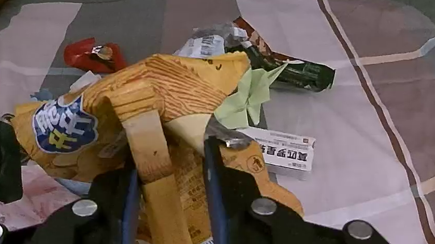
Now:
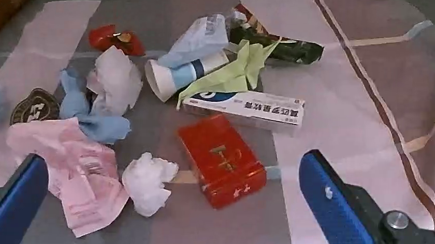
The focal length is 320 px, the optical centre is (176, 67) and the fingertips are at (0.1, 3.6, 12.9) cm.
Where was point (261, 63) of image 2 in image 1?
[265, 94]
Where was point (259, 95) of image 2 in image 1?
[262, 133]
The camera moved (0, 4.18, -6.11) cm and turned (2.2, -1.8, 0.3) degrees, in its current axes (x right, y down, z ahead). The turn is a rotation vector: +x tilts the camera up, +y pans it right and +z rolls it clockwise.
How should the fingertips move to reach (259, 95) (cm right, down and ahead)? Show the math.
Same point in image 1: (262, 133)
Lens distortion: small
Corrected for the turn = (262, 133) rotated by (-2.2, 1.8, -0.3) degrees = (274, 146)
Parallax in y = 146 − 95 = 51 px
Pixels from centre = 146 − 67 = 79 px
Depth = (focal length × move down − pixels from centre × move ahead) ÷ parallax = (320 × 4.18 − 79 × (-6.11)) ÷ 51 = (1337.6 − (-482.69)) ÷ 51 = 1820.29 ÷ 51 = 35.7 cm
Right of the camera ≈ 9.5 cm
Down from the camera ≈ 3.3 cm
From the fingertips = (right, down, depth) − fingertips = (9.5, 3.3, 35.7) − (0.1, 3.6, 12.9) = (9.4, -0.3, 22.8) cm
Would the fingertips close on that exact spot? no
